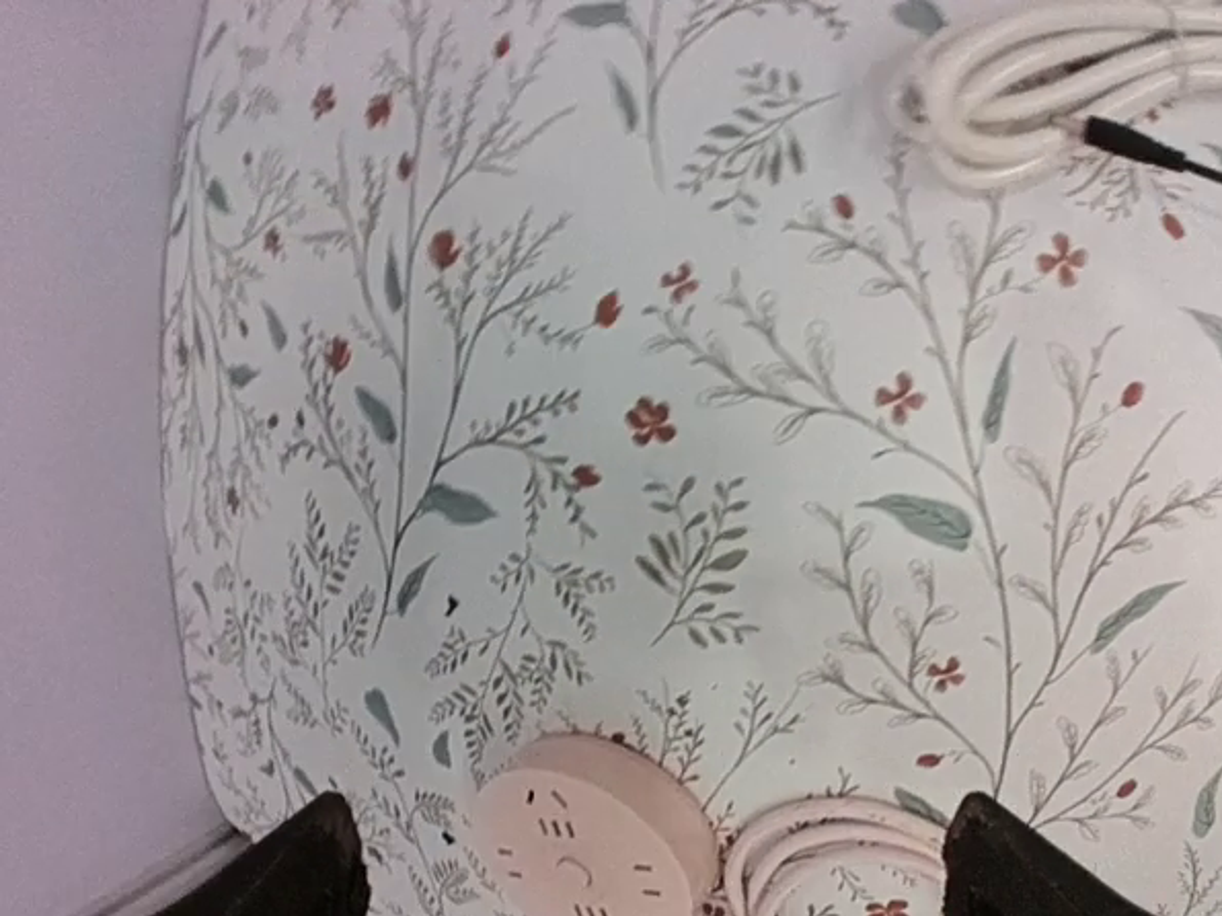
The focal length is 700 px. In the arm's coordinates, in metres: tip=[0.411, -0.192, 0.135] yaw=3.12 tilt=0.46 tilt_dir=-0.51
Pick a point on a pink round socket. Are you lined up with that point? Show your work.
Pink round socket: pixel (590, 836)
Spot straight below the gripper: (827, 567)
Error right in the image: about -0.072 m
Error up in the image: about -0.110 m
Image right, in the arm's axes = (cos(yaw), sin(yaw)) = (cos(3.12), sin(3.12)) = (-1.000, 0.022)
Image up, in the arm's axes = (-sin(yaw), cos(yaw)) = (-0.022, -1.000)
Move = error right * image right + error up * image up = -0.072 * (-1.000, 0.022) + (-0.110) * (-0.022, -1.000) = (0.074, 0.108) m
Goal = tip + move = (0.411, -0.192) + (0.074, 0.108) = (0.485, -0.084) m
Length of the move = sqrt(0.074^2 + 0.108^2) = 0.131 m
Lined up (within 0.02 m)? 0.131 >= 0.02, so no
